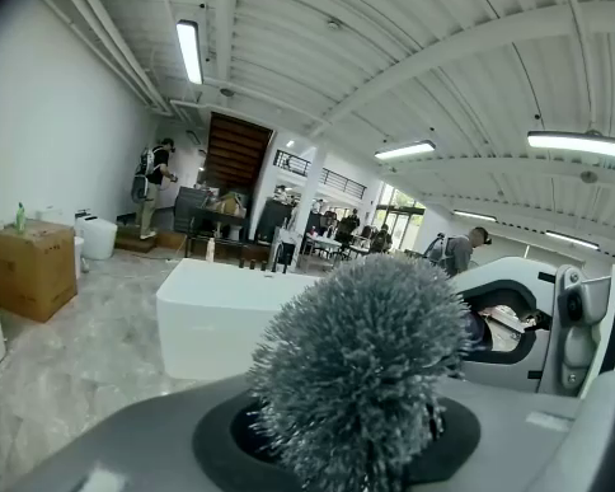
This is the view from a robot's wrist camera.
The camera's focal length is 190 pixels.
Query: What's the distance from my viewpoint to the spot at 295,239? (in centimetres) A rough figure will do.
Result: 357 centimetres
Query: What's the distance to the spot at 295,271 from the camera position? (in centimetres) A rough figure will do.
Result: 392 centimetres
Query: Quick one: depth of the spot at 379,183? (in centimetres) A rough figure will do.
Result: 535 centimetres
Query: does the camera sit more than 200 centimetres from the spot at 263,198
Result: yes
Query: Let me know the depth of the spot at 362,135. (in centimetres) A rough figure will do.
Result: 318 centimetres
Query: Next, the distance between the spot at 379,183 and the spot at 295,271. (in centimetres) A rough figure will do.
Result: 365 centimetres
